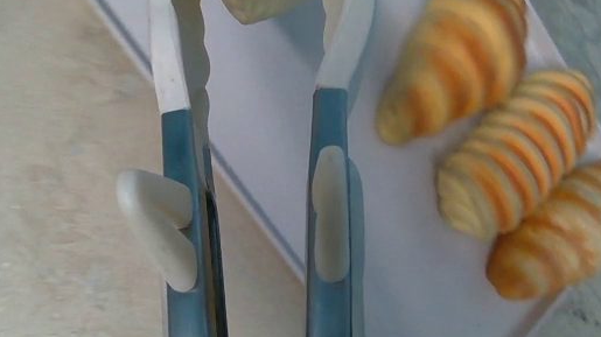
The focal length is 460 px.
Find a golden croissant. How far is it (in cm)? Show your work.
Location: (565, 241)
Edges: (538, 208), (596, 273)
Span in pixels = sqrt((596 - 538)^2 + (273 - 208)^2) = 87 px
True span: about 5.9 cm
Distance from the camera = focal length * true span / span in pixels = 460 * 5.9 / 87 = 31.2 cm
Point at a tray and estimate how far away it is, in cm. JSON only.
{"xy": [442, 335], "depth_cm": 30.5}
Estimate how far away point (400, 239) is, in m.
0.299
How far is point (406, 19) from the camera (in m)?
0.310
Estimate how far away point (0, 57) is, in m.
0.228
